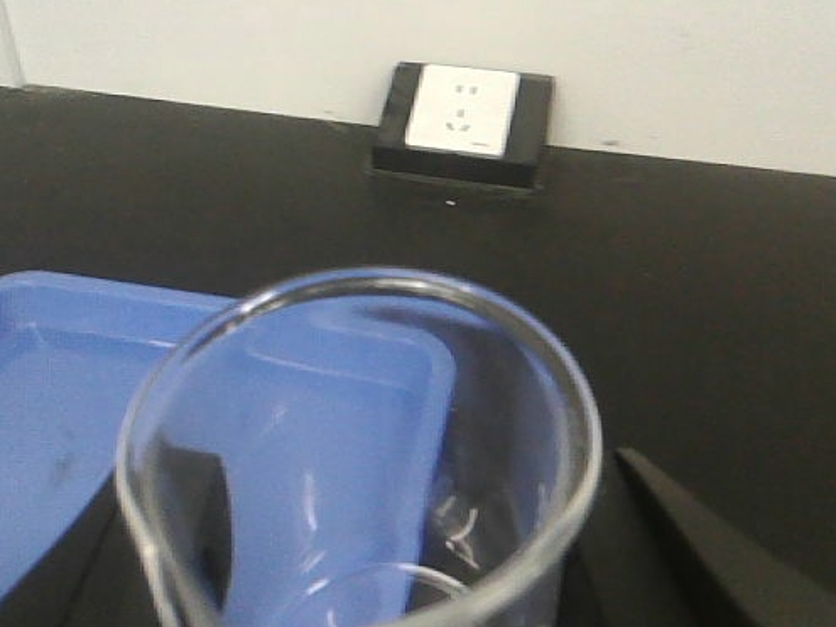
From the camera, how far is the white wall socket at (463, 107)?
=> 74.6 centimeters
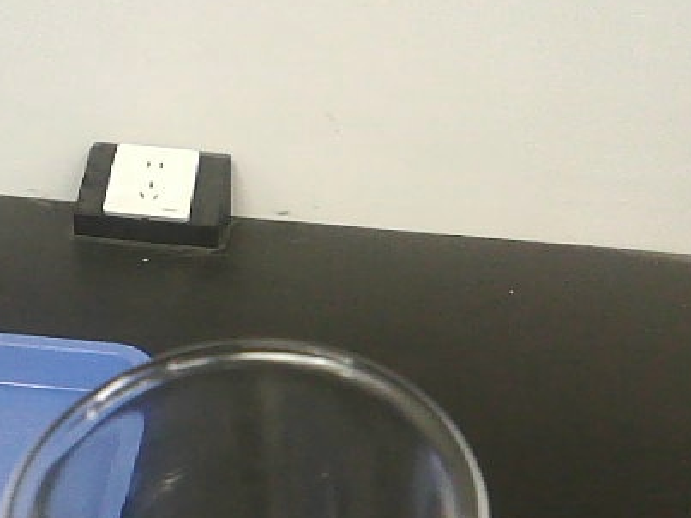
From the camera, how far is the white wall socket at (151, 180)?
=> 85.9 centimeters
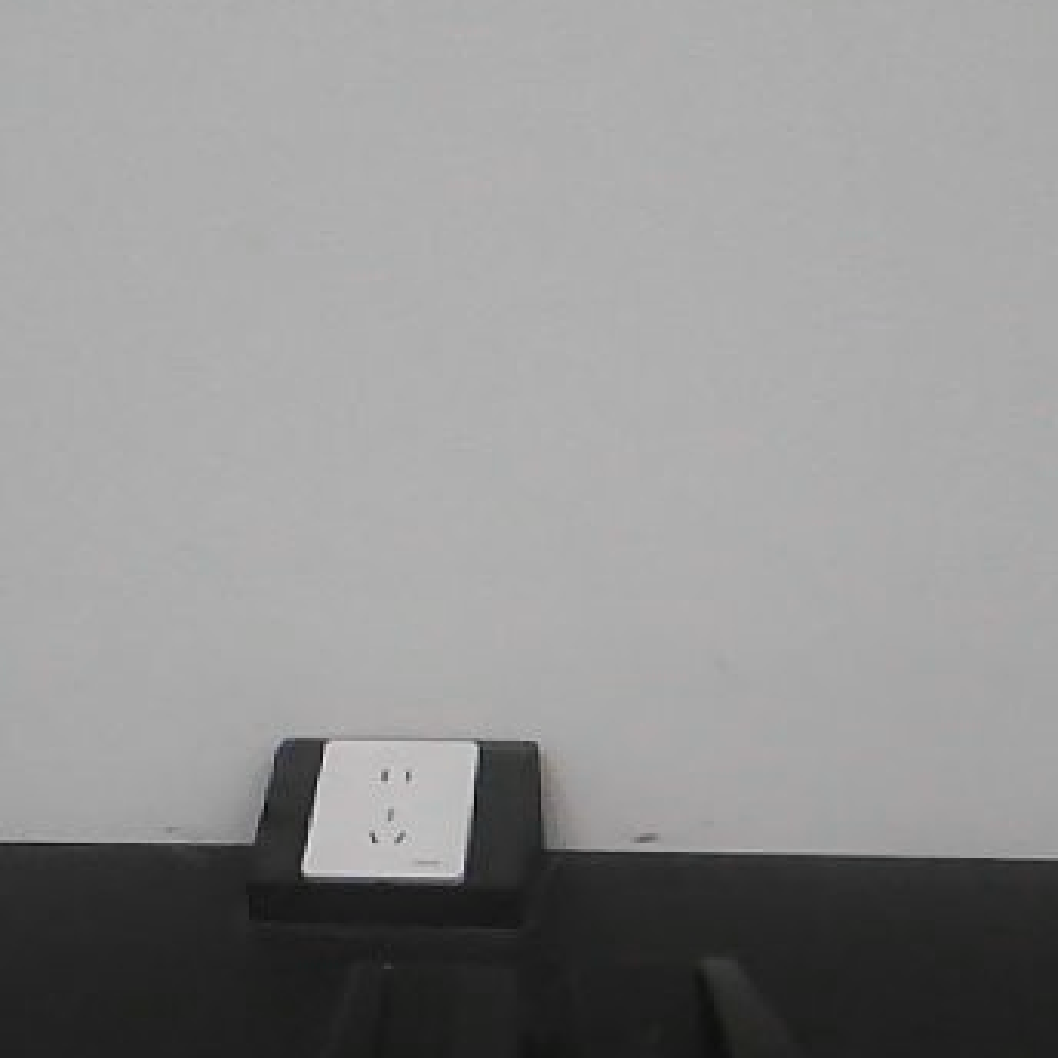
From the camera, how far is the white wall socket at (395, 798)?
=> 81.8 centimeters
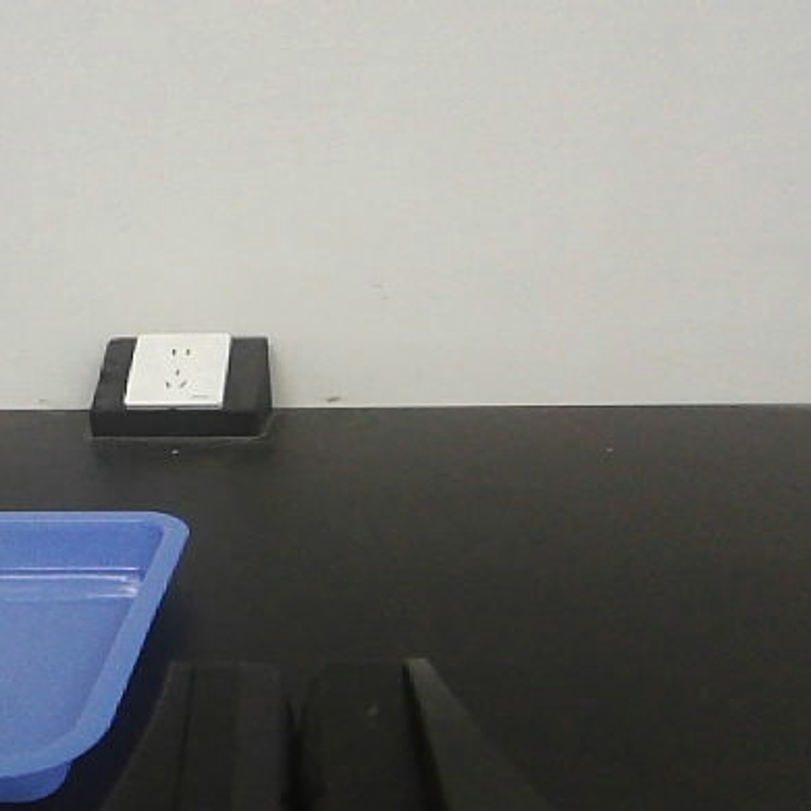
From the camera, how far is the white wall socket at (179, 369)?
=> 90.1 centimeters
